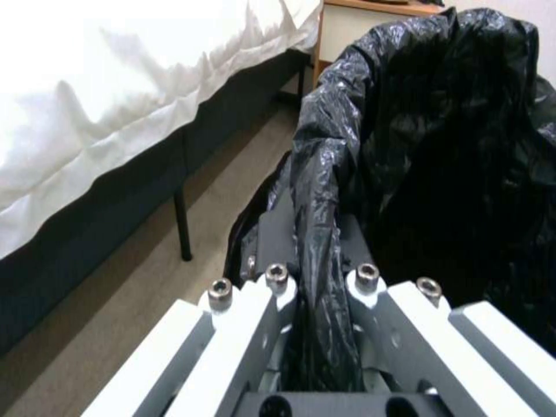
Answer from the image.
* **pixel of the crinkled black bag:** x=428, y=145
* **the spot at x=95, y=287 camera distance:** 68 cm
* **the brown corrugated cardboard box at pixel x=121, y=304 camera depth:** Brown corrugated cardboard box not visible
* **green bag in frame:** No
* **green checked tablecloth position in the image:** No green checked tablecloth in view
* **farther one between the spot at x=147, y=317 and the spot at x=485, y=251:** The spot at x=147, y=317
